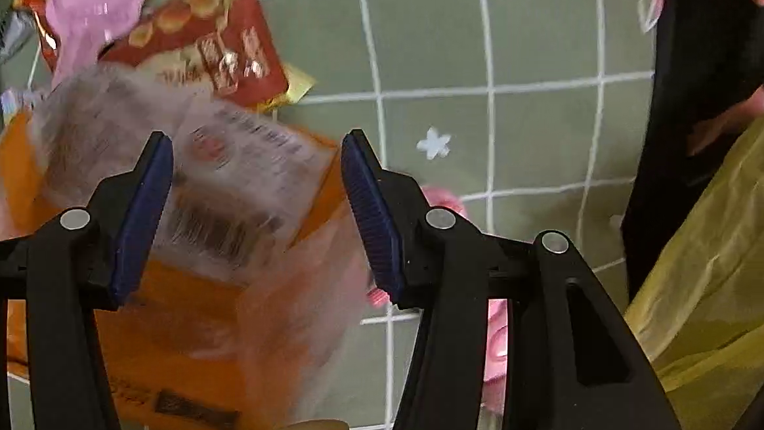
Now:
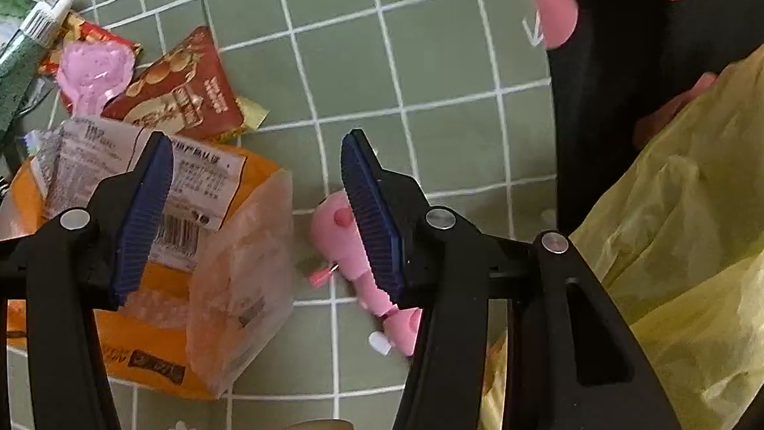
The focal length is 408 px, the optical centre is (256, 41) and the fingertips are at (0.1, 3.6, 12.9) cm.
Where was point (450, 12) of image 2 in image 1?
out of view
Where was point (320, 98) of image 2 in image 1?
[386, 67]
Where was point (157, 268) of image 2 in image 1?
[187, 280]
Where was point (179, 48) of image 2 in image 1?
out of view
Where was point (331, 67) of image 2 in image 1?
[404, 29]
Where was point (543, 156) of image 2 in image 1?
[628, 157]
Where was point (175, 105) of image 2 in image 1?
[200, 62]
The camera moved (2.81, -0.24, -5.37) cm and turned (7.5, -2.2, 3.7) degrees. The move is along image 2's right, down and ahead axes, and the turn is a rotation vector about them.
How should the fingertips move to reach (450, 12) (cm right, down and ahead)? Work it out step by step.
In image 1: out of view, so can't triangulate
Estimated depth ≈ 16.8 cm
Right of the camera ≈ 8.7 cm
Down from the camera ≈ -1.3 cm
From the fingertips = (right, down, depth) - fingertips = (8.7, -1.3, 16.8) - (0.1, 3.6, 12.9) = (8.6, -4.9, 3.9) cm
Between the fingers? no
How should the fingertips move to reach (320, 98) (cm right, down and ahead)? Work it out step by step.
In image 1: (386, 67)
Lens distortion: small
Without the rotation = (386, 67) rotated by (-7.5, 2.2, -3.7) degrees = (409, 113)
Parallax in x = 409 - 320 = 89 px
Pixels from centre = 409 - 256 = 153 px
Depth = (focal length · move right - pixels from centre · move ahead) / parallax = (408 · 2.81 - 153 · (-5.37)) / 89 = (1146.48 - (-821.61)) / 89 = 1968.09 / 89 = 22.1 cm
Right of the camera = (x - centre x) · depth / focal length = (320 - 256) · 22.1 / 408 = 3.5 cm
Down from the camera = (y - centre y) · depth / focal length = (98 - 41) · 22.1 / 408 = 3.1 cm
From the fingertips = (right, down, depth) - fingertips = (3.5, 3.1, 22.1) - (0.1, 3.6, 12.9) = (3.4, -0.5, 9.2) cm
Between the fingers? no
